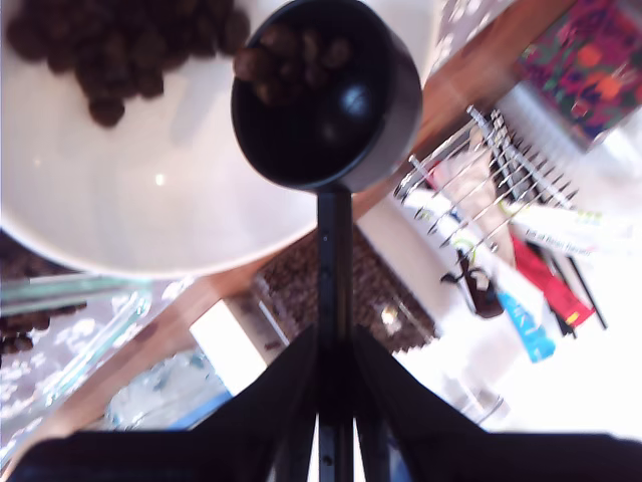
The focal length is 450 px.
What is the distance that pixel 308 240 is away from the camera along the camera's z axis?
0.520m

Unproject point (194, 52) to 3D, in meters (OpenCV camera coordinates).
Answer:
(-0.038, -0.054, 0.130)

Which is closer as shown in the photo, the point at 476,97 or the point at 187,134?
the point at 187,134

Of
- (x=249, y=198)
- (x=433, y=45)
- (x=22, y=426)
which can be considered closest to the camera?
(x=433, y=45)

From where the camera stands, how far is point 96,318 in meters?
0.345

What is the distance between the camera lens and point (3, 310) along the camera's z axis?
140mm

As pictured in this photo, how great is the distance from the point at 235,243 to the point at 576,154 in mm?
531

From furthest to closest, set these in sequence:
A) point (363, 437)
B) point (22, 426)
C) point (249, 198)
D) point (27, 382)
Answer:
point (22, 426), point (27, 382), point (249, 198), point (363, 437)

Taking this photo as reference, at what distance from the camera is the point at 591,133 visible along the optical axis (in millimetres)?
463

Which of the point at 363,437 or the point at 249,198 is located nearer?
the point at 363,437

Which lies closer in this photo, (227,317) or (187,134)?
(187,134)

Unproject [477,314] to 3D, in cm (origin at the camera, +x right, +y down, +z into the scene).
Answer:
(16.2, 7.7, 49.2)

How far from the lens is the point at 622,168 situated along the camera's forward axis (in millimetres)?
524

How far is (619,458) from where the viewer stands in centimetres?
5.4

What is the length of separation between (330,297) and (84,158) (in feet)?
0.266

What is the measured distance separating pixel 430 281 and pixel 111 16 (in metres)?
0.527

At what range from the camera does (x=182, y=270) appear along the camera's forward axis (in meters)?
0.154

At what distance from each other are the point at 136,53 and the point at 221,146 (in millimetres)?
45

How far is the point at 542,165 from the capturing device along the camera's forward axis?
52.2 centimetres

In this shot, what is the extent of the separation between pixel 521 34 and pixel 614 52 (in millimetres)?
97

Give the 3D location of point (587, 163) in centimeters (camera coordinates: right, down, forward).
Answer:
(31.6, -9.8, 55.6)

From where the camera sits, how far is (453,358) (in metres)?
0.578

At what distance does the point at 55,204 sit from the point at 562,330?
1.815 ft
